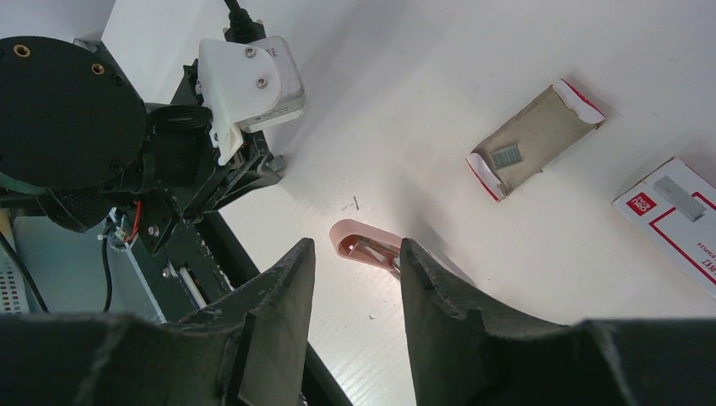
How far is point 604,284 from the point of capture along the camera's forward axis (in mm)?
218

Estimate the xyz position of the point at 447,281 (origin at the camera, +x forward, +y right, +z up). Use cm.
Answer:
(9.7, 2.3, -2.1)

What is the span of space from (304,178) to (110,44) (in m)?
0.433

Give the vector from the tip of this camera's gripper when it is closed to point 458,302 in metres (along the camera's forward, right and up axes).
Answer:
(-0.067, 0.024, -0.005)

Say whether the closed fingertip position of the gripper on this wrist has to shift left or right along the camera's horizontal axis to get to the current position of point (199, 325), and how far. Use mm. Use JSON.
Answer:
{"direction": "left", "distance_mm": 27}

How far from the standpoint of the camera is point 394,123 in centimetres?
29.2

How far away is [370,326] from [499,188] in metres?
0.152

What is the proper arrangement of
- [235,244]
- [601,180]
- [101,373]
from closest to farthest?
[101,373]
[601,180]
[235,244]

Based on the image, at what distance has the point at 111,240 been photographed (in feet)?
1.664

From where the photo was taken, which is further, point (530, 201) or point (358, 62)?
point (358, 62)

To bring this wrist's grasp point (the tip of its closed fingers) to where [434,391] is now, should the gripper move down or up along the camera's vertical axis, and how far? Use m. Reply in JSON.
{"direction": "down", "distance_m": 0.024}

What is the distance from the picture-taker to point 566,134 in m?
0.226

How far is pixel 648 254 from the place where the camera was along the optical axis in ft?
0.679

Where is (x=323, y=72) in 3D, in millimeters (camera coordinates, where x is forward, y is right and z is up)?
(329, -34, 119)

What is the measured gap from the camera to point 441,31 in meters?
0.273

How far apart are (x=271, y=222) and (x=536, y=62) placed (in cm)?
26.3

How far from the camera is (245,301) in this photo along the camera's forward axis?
0.274 feet

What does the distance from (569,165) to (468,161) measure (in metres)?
0.062

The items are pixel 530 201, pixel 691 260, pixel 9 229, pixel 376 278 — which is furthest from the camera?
pixel 9 229

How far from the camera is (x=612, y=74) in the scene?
21.7 centimetres

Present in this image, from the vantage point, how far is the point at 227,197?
30.7cm

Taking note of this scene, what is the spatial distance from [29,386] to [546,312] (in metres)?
0.257

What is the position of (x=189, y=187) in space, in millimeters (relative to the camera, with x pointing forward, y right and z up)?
(251, -119, 11)

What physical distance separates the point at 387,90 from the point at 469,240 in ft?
0.443

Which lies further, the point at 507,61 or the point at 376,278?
the point at 376,278

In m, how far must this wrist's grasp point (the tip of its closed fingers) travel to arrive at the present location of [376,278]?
0.155

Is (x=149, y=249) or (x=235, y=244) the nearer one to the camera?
(x=235, y=244)
